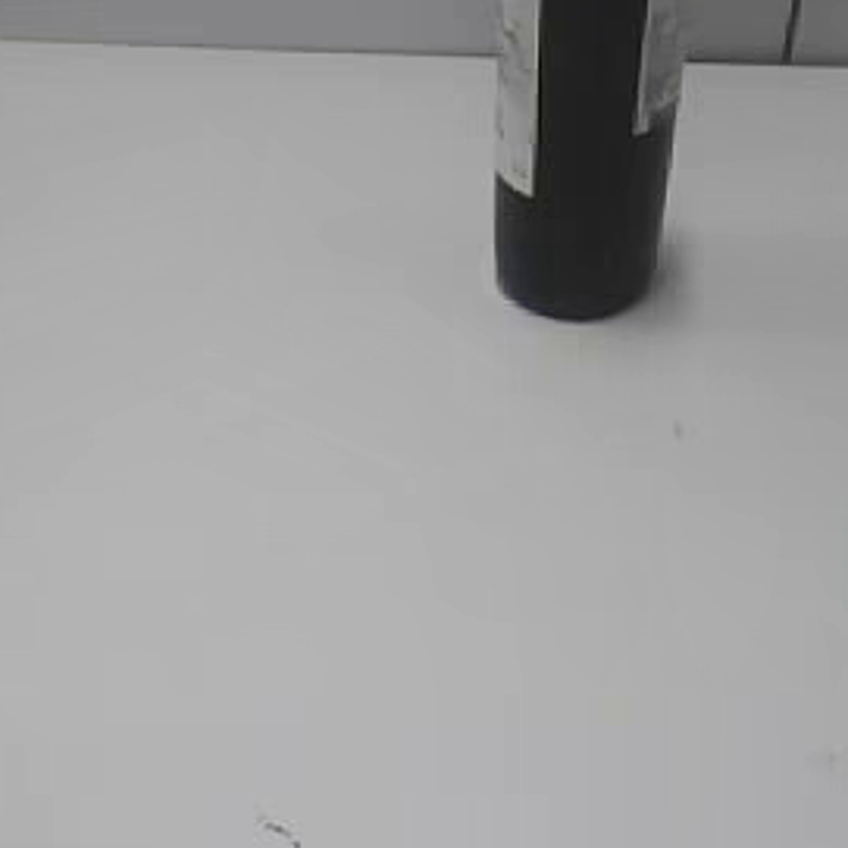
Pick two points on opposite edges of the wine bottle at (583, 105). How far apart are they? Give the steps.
True span ≈ 5.6 cm
Opposite edges: (494, 102), (676, 109)
Apparent span = √((676 - 494)² + (109 - 102)²) = 182 px
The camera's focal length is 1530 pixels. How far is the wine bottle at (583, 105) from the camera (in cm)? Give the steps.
Distance = focal length · true span / apparent span = 1530 · 5.6 / 182 = 47.1 cm
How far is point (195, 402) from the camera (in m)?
0.494
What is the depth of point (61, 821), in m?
0.384
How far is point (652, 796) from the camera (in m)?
0.395
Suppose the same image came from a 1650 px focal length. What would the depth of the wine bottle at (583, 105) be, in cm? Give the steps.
Distance = focal length · true span / apparent span = 1650 · 5.6 / 182 = 50.8 cm
